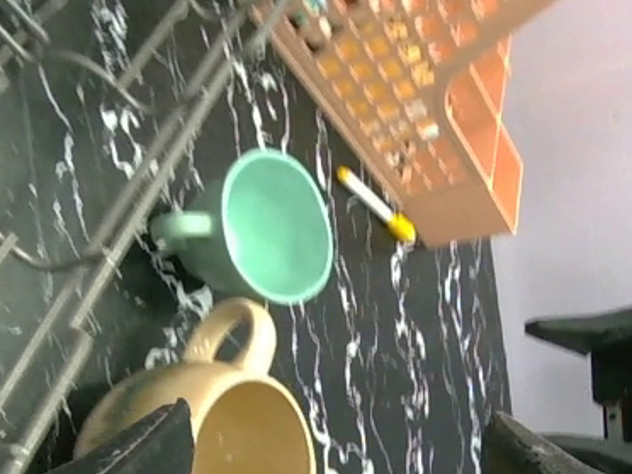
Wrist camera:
Which side edge, right or left, could the handle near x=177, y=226 reach with the shorter sideways trip? Format: JSON
Answer:
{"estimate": "left"}
Which way should the camera pan to push the handle out of the frame as quickly as possible: right or left? Format: JSON
Answer:
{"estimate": "right"}
Zoomed in at the bottom of this image and scrolling up, which of the cream ceramic mug or the handle comes into view first? Format: JSON
Answer:
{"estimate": "the cream ceramic mug"}
